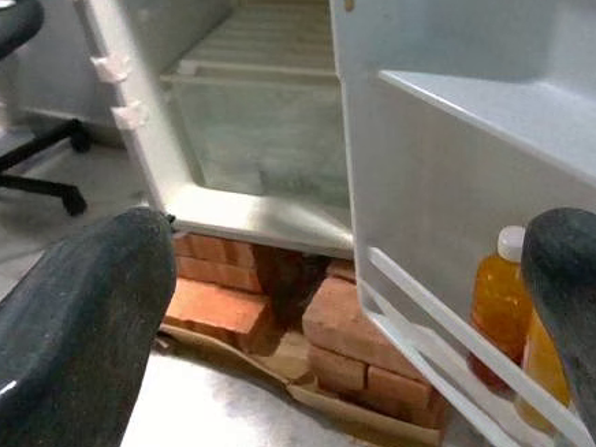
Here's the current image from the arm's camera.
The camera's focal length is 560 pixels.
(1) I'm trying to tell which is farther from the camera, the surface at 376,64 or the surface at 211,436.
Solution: The surface at 211,436.
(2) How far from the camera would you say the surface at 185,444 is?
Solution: About 92.4 centimetres.
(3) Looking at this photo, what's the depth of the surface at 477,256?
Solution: About 53.9 centimetres.
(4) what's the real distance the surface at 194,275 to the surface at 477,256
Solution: About 66.0 centimetres.
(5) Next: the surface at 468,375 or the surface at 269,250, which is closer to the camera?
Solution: The surface at 468,375.
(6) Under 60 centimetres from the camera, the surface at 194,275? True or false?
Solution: False.
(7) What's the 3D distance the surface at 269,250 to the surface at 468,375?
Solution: About 50.9 centimetres.
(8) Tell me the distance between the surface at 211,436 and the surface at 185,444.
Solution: About 4.3 centimetres.
